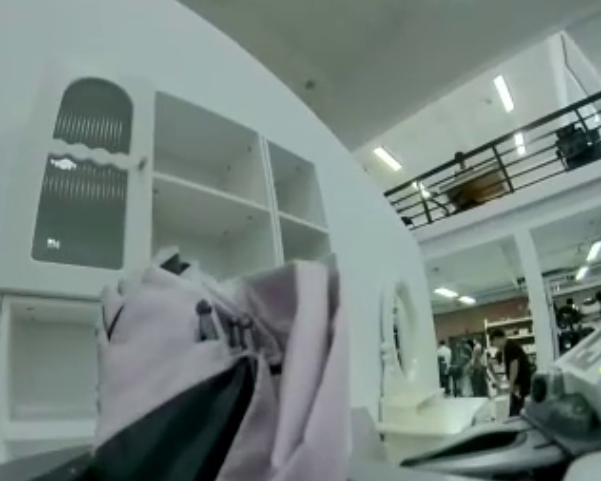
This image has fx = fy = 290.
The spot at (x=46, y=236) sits 15.0 in from the camera.
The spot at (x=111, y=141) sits 22.1 in from the camera.
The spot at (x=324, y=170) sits 70.0 in from the camera.
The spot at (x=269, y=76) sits 72.3 in from the camera.
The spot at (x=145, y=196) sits 22.5 in from the camera.
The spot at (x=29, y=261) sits 13.4 in from the camera.
